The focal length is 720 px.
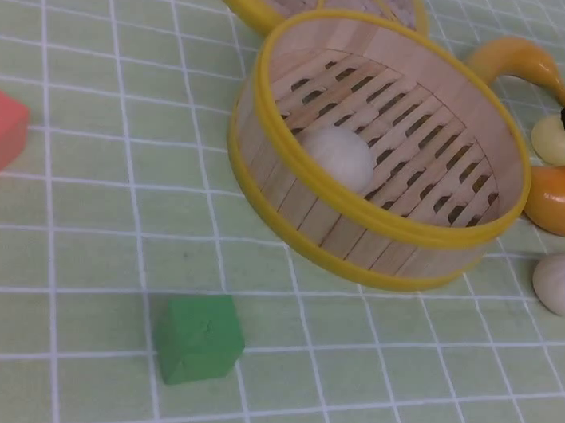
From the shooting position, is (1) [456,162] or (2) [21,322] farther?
(1) [456,162]

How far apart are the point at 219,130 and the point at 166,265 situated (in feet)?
0.429

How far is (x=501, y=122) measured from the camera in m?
0.565

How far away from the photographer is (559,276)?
0.537m

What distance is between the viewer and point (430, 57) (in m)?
0.598

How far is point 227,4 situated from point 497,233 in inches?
12.23

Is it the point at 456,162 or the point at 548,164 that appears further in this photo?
the point at 548,164

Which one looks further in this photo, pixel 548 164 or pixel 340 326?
pixel 548 164

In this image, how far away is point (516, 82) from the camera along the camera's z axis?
2.462ft

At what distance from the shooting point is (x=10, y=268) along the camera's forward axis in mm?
405

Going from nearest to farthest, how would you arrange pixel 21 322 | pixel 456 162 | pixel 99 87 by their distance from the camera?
pixel 21 322
pixel 99 87
pixel 456 162

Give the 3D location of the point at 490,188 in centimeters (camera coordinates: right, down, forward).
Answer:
(16.0, -1.8, 54.6)

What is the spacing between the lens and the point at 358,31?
1.926 feet

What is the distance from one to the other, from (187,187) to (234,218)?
37 mm

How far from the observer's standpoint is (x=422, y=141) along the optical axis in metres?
0.575

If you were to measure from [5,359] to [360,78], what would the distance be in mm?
347

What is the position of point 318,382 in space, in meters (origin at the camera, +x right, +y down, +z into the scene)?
(0.022, 0.104, 0.434)

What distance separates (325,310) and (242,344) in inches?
3.74

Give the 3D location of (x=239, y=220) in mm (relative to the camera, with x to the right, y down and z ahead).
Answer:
(-29, 6, 488)

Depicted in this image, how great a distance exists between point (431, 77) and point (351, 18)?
0.084 m

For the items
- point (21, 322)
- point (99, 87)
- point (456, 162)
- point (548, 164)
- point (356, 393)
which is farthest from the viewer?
point (548, 164)

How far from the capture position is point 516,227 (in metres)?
0.599

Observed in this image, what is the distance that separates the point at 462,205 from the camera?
21.31 inches
